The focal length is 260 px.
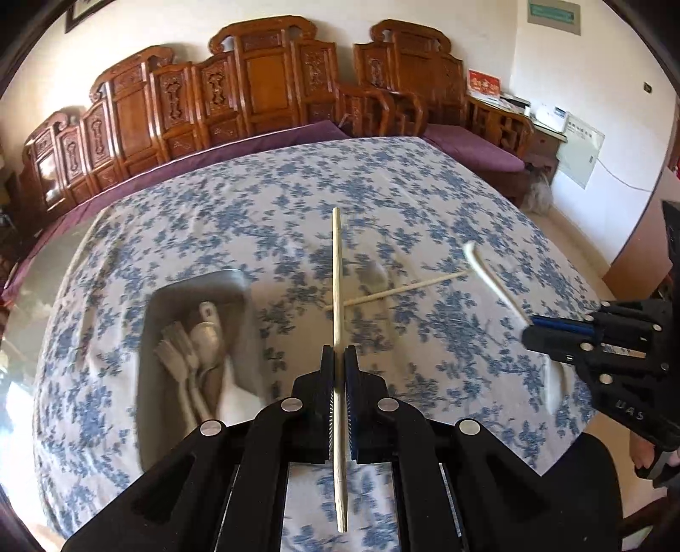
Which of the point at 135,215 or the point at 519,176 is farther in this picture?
the point at 519,176

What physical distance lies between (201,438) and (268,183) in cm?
50.4

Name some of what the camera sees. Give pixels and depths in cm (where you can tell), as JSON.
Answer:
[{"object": "pale wooden chopstick", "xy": [337, 272]}, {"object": "box", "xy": [200, 289], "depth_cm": 25.9}]

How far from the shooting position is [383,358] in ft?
0.823

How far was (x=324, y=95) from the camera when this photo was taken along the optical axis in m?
1.029

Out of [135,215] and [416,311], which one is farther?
[135,215]

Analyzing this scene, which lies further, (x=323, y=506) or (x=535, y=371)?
(x=535, y=371)

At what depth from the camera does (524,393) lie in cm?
21.3

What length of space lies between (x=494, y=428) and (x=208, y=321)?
31.9 centimetres

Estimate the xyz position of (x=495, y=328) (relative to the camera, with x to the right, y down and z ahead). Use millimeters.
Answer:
(185, 47, 268)

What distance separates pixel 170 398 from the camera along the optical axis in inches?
8.31

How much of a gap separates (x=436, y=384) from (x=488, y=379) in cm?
6.2

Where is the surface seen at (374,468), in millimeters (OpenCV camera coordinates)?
(29, 153, 182)

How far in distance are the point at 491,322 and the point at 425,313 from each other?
0.086 metres

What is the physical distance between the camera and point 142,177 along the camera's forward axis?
0.888 m

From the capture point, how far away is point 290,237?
0.366m

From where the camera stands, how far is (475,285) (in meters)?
0.310

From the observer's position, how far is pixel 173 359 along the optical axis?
0.222 metres
